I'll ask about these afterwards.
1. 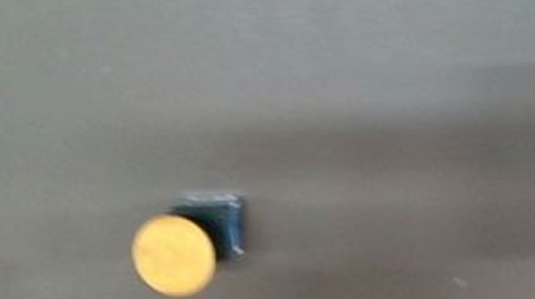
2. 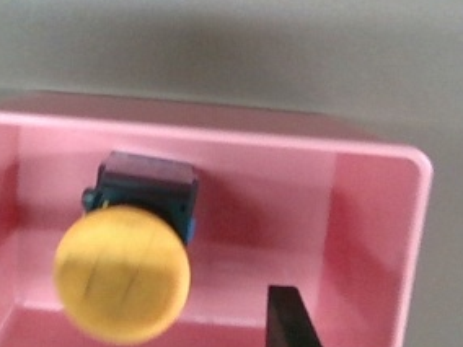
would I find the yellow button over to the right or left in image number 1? Left
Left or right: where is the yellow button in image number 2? Left
